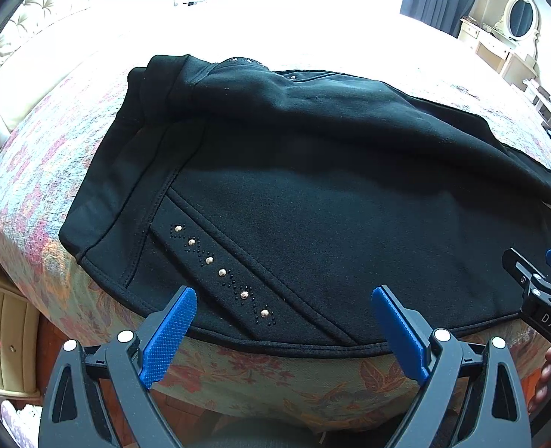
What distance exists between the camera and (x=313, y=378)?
0.134 m

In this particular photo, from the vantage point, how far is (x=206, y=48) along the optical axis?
15.44 inches

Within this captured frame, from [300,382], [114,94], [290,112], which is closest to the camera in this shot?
[300,382]

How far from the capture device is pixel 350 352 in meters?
0.129

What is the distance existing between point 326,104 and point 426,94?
250 mm

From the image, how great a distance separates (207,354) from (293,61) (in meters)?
0.446

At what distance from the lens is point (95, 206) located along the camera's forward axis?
192 mm

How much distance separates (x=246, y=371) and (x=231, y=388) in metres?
0.023

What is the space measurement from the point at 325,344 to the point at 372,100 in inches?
11.43

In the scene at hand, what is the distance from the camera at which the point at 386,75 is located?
1.085 ft

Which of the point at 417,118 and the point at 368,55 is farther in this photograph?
the point at 368,55

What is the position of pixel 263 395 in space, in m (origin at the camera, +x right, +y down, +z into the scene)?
(-0.010, 0.128, 0.136)

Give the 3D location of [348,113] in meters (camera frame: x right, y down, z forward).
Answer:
(0.087, -0.133, 0.244)

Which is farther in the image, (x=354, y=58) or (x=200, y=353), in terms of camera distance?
(x=354, y=58)

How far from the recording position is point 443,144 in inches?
8.69

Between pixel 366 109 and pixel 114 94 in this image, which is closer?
pixel 366 109

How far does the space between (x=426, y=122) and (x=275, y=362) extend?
0.321 metres

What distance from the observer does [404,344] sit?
0.072m

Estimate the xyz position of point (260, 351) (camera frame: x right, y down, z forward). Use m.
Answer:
(-0.011, 0.084, 0.135)

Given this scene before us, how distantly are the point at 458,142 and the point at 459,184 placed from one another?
5.8cm

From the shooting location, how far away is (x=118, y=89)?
1.088 ft

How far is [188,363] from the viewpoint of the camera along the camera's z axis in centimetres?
14.4

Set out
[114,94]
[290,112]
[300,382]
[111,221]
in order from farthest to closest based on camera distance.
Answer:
[114,94] → [290,112] → [111,221] → [300,382]
